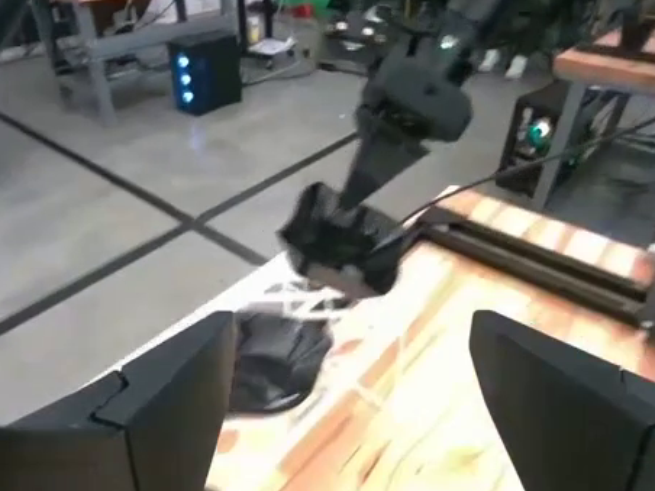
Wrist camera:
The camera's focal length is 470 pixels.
what is distance of the point at (606, 164) to the camera
Give it in m.
2.34 meters
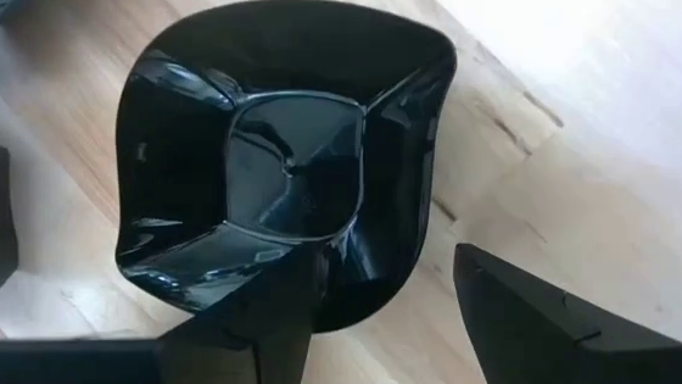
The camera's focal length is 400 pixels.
what is distance of the point at (555, 274) to the camera
Give it in m.
0.11 meters
